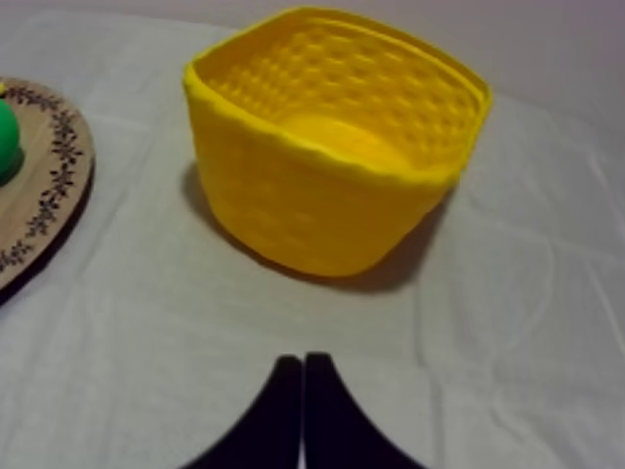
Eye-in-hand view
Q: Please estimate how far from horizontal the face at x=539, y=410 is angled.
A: 0 degrees
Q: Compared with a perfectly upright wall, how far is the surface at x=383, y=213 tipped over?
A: 10 degrees
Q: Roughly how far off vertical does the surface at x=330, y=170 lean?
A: 2 degrees
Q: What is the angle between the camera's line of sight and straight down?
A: 46 degrees
